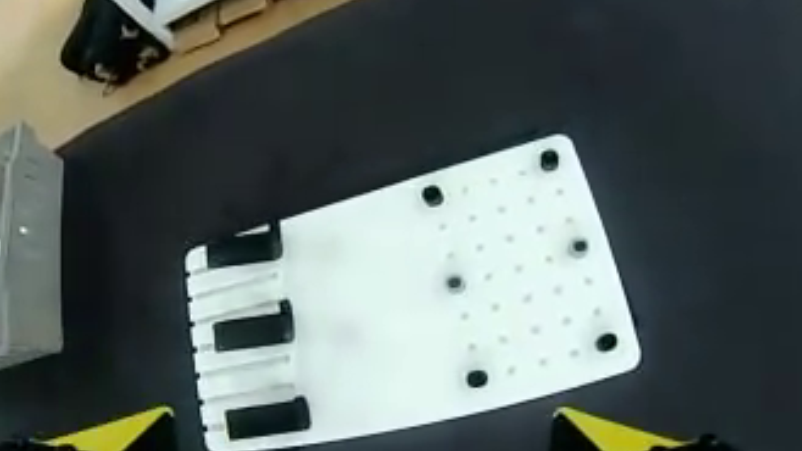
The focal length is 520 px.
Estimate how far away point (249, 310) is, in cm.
35.8
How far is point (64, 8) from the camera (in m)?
2.032
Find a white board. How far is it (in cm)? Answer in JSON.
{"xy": [418, 298], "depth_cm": 32.5}
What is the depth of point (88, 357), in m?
0.401
